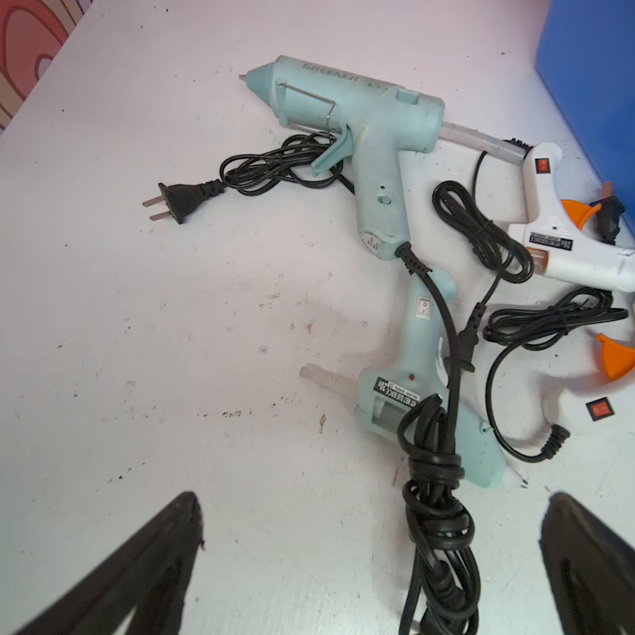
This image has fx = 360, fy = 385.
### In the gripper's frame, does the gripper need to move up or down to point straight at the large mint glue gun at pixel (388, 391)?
Down

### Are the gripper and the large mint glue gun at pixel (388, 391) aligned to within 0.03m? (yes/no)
No

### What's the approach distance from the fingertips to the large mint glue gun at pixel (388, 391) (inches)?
4.4in

